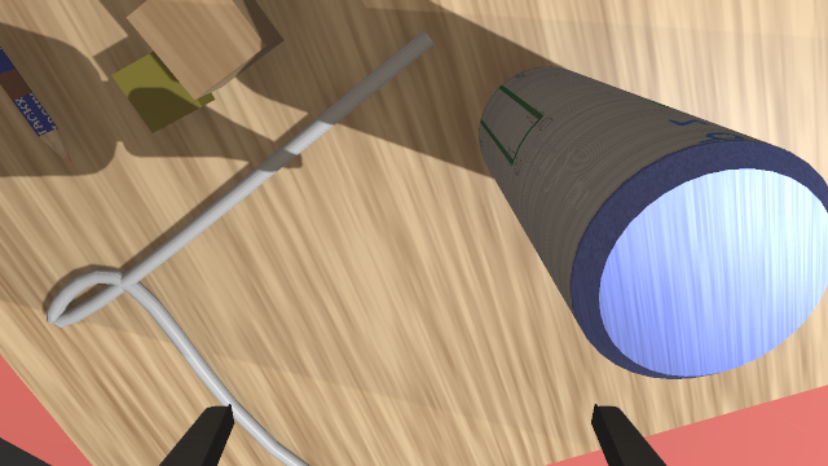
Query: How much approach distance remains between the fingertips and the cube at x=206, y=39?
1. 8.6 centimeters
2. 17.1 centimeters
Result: 1
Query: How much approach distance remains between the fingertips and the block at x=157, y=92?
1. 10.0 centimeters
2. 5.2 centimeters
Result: 1
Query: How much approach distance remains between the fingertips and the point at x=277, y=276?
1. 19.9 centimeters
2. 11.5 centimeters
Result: 2
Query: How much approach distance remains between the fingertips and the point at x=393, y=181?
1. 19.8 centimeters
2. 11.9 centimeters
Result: 2
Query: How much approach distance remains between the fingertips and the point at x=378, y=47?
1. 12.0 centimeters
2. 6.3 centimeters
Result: 1
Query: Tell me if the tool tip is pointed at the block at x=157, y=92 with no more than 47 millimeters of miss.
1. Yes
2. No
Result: 2
